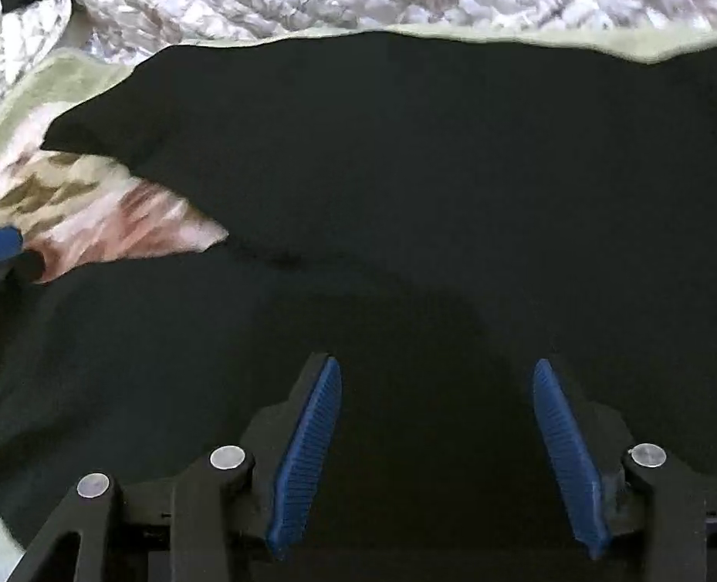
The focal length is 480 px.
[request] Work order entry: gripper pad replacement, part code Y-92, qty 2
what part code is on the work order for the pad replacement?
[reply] The part code is Y-92.
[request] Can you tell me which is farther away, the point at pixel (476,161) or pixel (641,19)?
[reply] Pixel (641,19)
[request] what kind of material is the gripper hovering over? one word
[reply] Fabric
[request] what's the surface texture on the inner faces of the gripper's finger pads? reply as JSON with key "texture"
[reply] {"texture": "ridged"}
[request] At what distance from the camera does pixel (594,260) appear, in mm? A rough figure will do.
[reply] 172 millimeters
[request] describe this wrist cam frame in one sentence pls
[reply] An open two-finger gripper with blue pads is over a dark piece of cloth, with a patterned pinkish and tan fabric showing at the left and a crinkled silvery-white material along the top.
